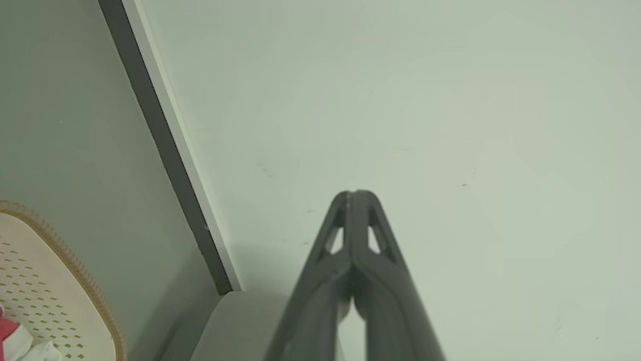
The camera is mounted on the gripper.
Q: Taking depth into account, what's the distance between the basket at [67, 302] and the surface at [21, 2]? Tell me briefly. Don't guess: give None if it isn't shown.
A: Somewhere around 15.1 inches.
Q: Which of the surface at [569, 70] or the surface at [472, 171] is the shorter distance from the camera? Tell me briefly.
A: The surface at [569, 70] is in front.
